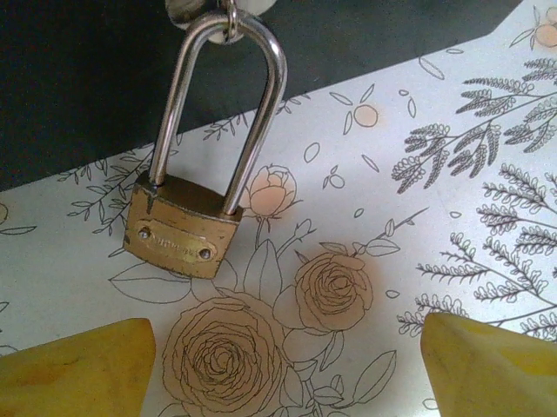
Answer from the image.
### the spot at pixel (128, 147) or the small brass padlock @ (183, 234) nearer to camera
small brass padlock @ (183, 234)

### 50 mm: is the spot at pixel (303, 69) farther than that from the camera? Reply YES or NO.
YES

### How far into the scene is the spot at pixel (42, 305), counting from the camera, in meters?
0.107

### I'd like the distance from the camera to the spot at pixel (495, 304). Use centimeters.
11.8

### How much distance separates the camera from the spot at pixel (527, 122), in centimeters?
13.3

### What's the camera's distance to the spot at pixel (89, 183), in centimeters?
11.5

